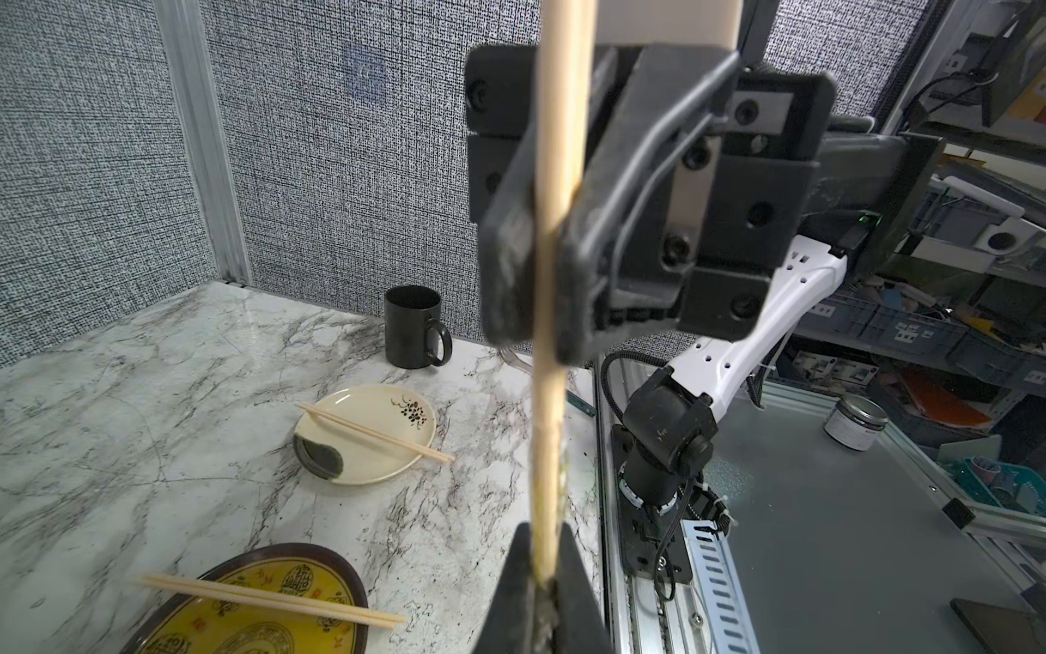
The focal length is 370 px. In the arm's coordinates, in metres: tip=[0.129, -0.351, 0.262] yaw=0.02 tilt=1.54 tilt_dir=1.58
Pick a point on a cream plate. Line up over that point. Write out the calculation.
Cream plate: pixel (368, 447)
Spot straight below the gripper: below the image
Offset right in the image ≈ -0.141 m
Offset up in the image ≈ 0.240 m
Image right, in the arm's axes = (cos(yaw), sin(yaw)) = (cos(0.02), sin(0.02)) = (1.000, 0.020)
Image up, in the arm's axes = (-sin(yaw), cos(yaw)) = (-0.020, 1.000)
Move = offset right × image right + offset up × image up = -0.141 × (1.000, 0.020) + 0.240 × (-0.020, 1.000) = (-0.146, 0.237) m
Goal = tip + move = (0.129, -0.351) + (-0.146, 0.237) = (-0.017, -0.114) m
Length of the move = √((-0.146)² + 0.237²) = 0.278 m
Lined up before moving (within 0.02 m)? 0.278 ≥ 0.02, so no
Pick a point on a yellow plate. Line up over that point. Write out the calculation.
Yellow plate: pixel (255, 612)
Spot straight below the gripper: below the image
Offset right in the image ≈ -0.164 m
Offset up in the image ≈ 0.085 m
Image right, in the arm's axes = (cos(yaw), sin(yaw)) = (cos(0.02), sin(0.02)) = (1.000, 0.020)
Image up, in the arm's axes = (-sin(yaw), cos(yaw)) = (-0.020, 1.000)
Move = offset right × image right + offset up × image up = -0.164 × (1.000, 0.020) + 0.085 × (-0.020, 1.000) = (-0.166, 0.082) m
Goal = tip + move = (0.129, -0.351) + (-0.166, 0.082) = (-0.037, -0.269) m
Length of the move = √((-0.166)² + 0.082²) = 0.185 m
Lined up before moving (within 0.02 m)? 0.185 ≥ 0.02, so no
